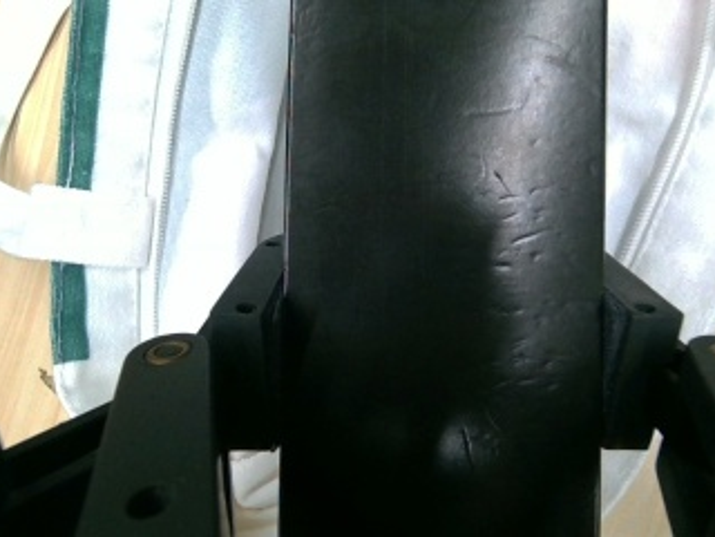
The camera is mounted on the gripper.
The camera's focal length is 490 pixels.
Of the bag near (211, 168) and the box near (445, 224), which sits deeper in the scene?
The bag.
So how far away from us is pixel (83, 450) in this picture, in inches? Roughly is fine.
3 inches.
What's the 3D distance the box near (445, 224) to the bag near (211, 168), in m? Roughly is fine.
0.13 metres.
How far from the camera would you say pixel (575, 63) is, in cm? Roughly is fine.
8 centimetres.
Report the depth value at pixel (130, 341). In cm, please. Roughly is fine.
17 centimetres.
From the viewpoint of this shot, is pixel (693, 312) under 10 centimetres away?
No.
